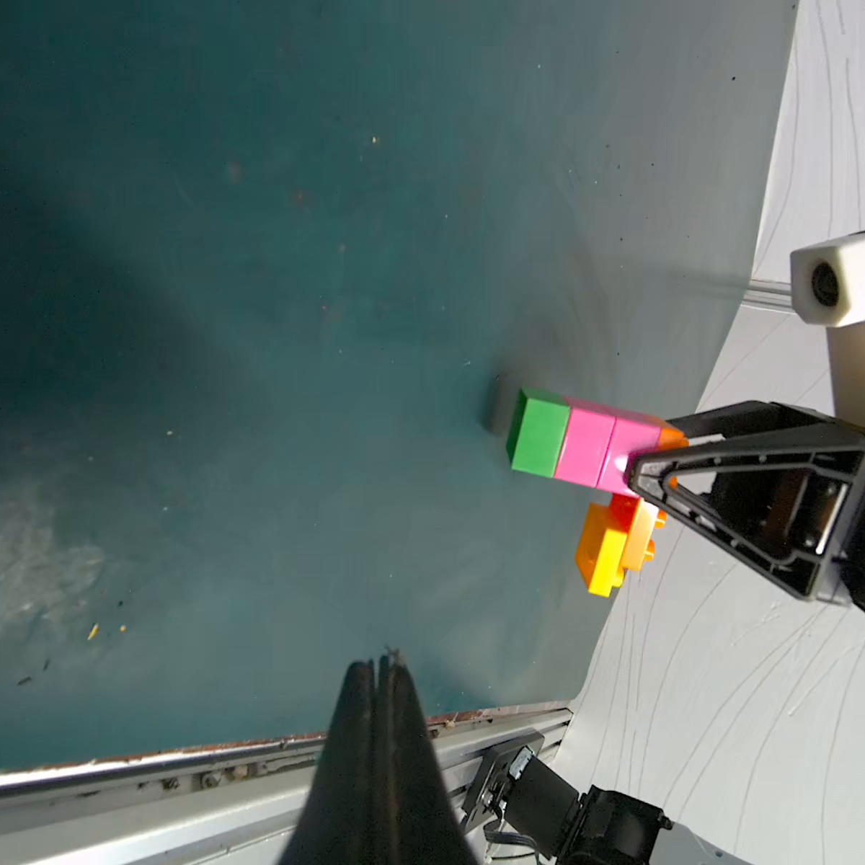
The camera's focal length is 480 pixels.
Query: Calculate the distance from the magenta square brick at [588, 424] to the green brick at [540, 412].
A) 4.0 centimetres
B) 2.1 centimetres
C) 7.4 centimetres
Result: B
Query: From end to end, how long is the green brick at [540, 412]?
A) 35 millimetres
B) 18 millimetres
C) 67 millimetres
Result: A
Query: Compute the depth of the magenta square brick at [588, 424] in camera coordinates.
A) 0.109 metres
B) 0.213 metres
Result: B
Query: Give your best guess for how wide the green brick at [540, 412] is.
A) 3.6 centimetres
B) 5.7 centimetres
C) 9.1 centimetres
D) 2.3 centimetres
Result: D
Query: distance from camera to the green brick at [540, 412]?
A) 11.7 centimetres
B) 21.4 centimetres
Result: B
